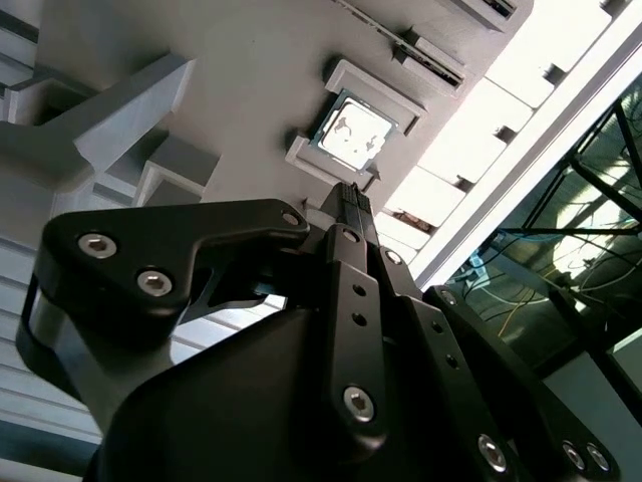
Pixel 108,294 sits 6.6 cm from the camera.
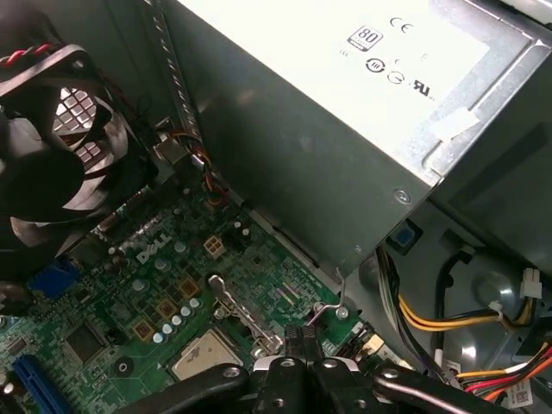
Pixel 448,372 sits 18.2 cm from the camera.
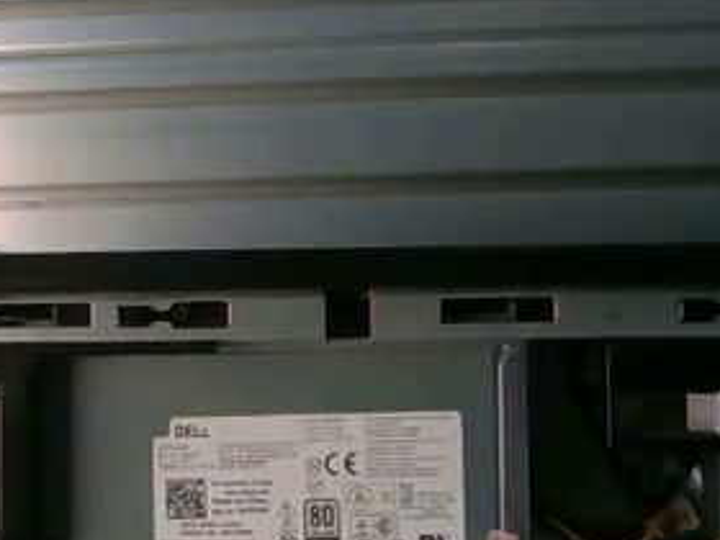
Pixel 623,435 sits 26.1 cm from the camera.
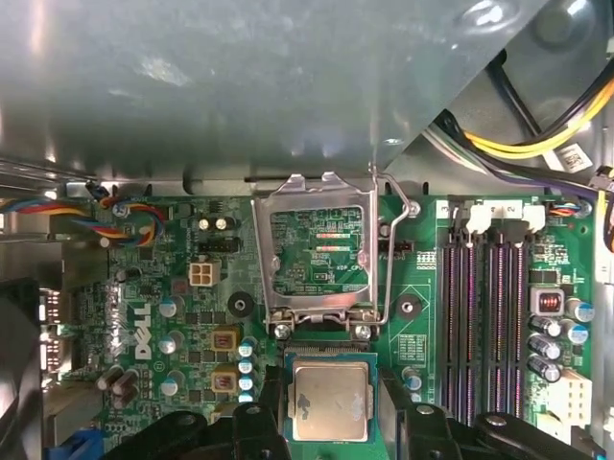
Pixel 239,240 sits 17.1 cm from the camera.
